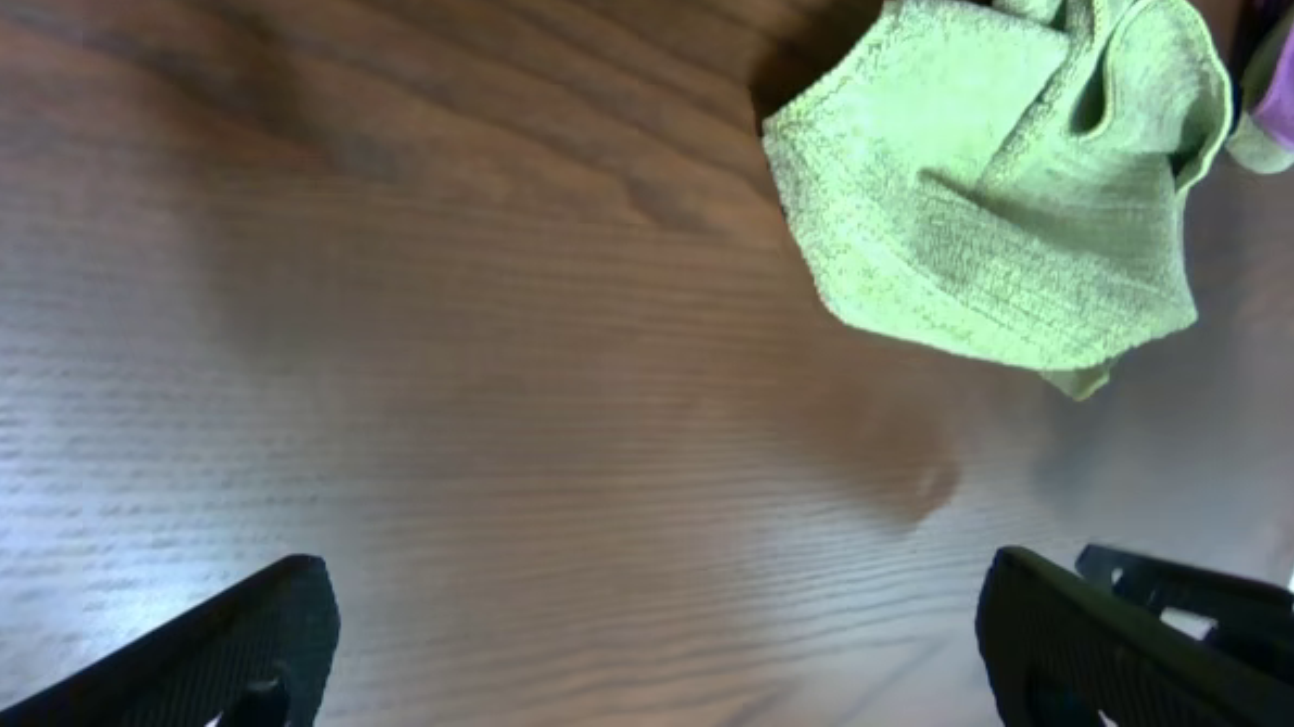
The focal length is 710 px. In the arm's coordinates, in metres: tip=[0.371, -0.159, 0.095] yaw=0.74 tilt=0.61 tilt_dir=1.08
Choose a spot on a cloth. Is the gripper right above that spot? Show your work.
Cloth: at (993, 152)
Going straight down, the gripper lands at: (413, 377)
Error right in the image ~ 0.216 m
Error up in the image ~ 0.056 m
Image right, in the arm's axes = (cos(yaw), sin(yaw)) = (cos(0.74), sin(0.74)) = (0.738, 0.674)
Image up, in the arm's axes = (-sin(yaw), cos(yaw)) = (-0.674, 0.738)
Move = error right * image right + error up * image up = 0.216 * (0.738, 0.674) + 0.056 * (-0.674, 0.738) = (0.122, 0.187) m
New position = tip + move = (0.371, -0.159) + (0.122, 0.187) = (0.493, 0.028) m
Length of the move = sqrt(0.122**2 + 0.187**2) = 0.223 m
Lined up (within 0.02 m)? 0.223 >= 0.02, so no
